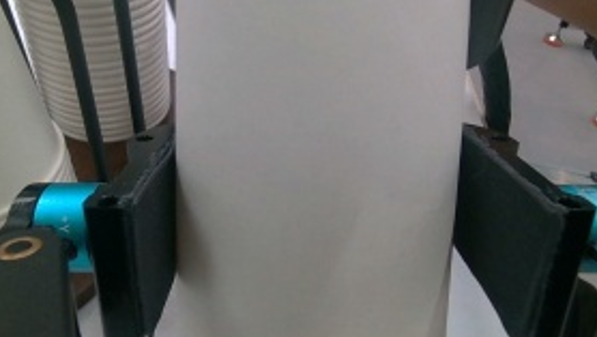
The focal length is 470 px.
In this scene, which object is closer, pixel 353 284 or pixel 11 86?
pixel 353 284

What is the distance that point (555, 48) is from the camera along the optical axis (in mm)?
1983

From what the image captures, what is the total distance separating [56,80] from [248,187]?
19.5cm

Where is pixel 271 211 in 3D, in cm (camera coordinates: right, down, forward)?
(-0.5, 0.7, 7.8)

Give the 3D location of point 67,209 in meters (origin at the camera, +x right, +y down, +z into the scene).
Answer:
(-0.041, 0.007, 0.081)

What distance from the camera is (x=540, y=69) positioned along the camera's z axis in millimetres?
1823

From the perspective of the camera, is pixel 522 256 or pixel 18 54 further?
pixel 18 54

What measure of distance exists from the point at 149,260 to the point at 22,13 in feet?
0.637

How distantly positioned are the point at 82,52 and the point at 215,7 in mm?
127

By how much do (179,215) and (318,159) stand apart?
3.1 cm

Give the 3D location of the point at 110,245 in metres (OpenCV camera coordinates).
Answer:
(-0.030, 0.012, 0.072)

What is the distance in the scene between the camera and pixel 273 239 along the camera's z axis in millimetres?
79

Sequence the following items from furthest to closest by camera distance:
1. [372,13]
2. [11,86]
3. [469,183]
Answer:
[11,86]
[469,183]
[372,13]

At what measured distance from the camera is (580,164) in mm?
1431

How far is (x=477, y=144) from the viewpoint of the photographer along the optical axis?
91 millimetres

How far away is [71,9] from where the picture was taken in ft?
0.553

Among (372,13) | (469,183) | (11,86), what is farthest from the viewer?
(11,86)

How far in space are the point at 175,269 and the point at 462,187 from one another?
60mm

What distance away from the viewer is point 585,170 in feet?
4.631

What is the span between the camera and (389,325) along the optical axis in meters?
0.084

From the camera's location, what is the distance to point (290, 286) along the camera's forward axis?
3.15 inches

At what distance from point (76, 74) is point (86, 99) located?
0.51 inches
